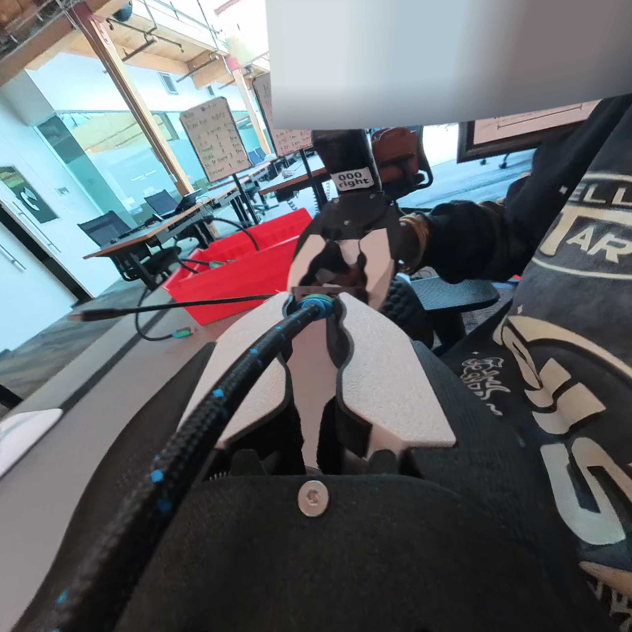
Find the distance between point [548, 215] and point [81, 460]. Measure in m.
roughly 0.619 metres
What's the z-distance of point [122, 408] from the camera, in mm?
roughly 396 millimetres
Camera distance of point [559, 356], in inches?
roughly 6.5 inches
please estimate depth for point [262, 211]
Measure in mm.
roughly 4849 millimetres
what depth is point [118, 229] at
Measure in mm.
roughly 2816 millimetres
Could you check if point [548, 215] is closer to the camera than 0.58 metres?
yep
